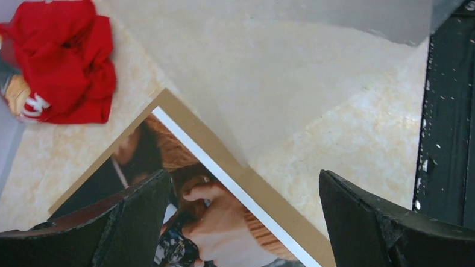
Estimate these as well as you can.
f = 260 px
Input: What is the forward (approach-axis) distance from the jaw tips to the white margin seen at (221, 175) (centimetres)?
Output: 15.8
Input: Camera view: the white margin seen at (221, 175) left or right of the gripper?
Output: left
